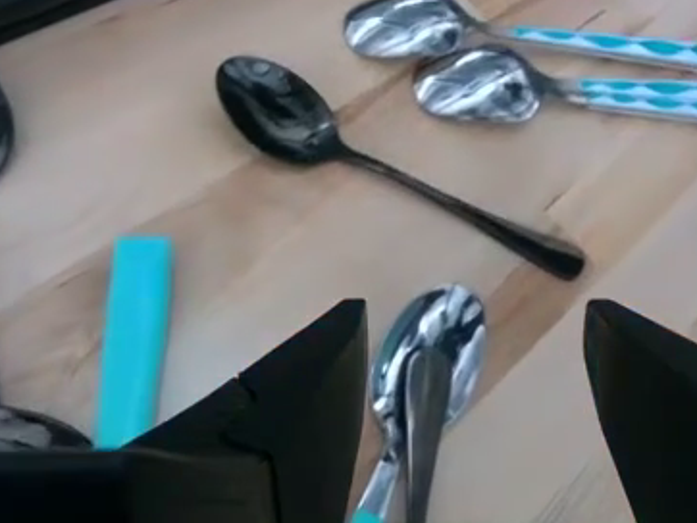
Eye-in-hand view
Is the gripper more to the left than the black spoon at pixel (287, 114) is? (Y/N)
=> N
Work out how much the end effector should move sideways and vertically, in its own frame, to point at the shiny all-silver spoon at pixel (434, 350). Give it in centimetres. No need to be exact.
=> The in-plane displacement from the gripper axis to the shiny all-silver spoon at pixel (434, 350) amounts to 1 centimetre to the left and 6 centimetres down.
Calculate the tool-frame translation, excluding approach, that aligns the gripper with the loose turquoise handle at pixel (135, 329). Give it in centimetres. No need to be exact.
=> Move the gripper 10 centimetres to the left and 5 centimetres down.
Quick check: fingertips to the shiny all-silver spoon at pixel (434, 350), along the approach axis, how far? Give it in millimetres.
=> I'd say 97 millimetres.
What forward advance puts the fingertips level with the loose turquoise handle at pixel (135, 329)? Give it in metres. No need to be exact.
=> 0.08 metres in the pointing direction.
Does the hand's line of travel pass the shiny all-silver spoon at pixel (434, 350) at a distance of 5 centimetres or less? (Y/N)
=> N
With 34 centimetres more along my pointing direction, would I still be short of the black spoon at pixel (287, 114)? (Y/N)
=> N
